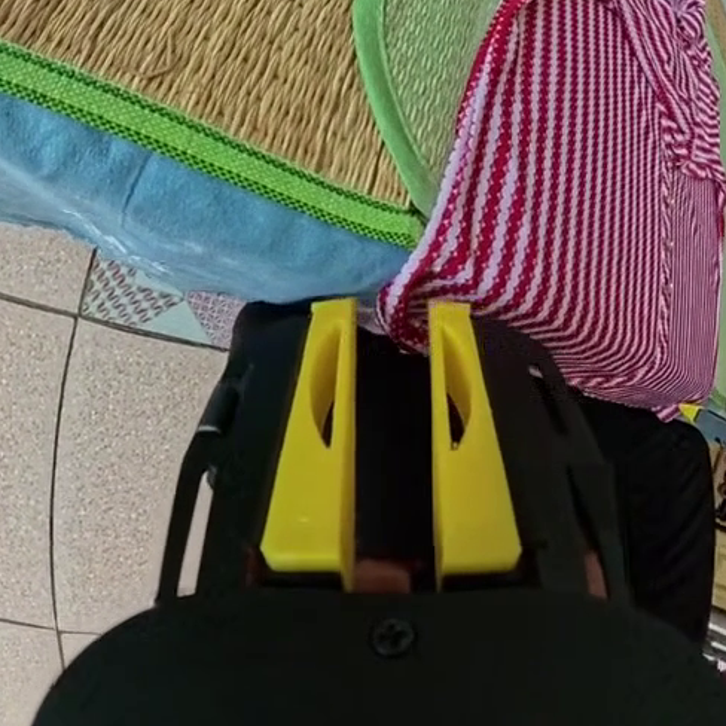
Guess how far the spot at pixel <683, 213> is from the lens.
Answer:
~51.2 centimeters.
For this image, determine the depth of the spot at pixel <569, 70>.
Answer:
~29.5 centimeters.
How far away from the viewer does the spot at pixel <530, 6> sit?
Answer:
~25.6 centimeters.
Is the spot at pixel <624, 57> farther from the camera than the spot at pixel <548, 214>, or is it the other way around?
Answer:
The spot at pixel <624, 57>.
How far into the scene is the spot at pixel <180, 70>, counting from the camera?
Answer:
~15.1 centimeters.
